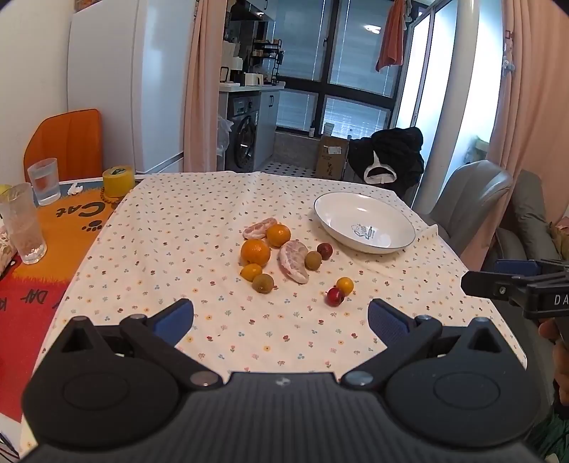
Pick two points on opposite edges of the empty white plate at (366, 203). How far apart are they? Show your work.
Real size ≈ 20.2 cm
Edge pixels: (313, 203), (411, 243)
Size in the image = √((411 - 313)² + (243 - 203)²) = 106 px
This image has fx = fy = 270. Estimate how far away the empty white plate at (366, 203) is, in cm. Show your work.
Depth = focal length · real size / size in the image = 270 · 20.2 / 106 = 51.5 cm
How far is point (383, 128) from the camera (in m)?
2.634
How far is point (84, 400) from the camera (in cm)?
4.0
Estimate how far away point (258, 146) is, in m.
2.390
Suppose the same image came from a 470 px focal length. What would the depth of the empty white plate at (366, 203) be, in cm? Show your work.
Depth = focal length · real size / size in the image = 470 · 20.2 / 106 = 89.6 cm
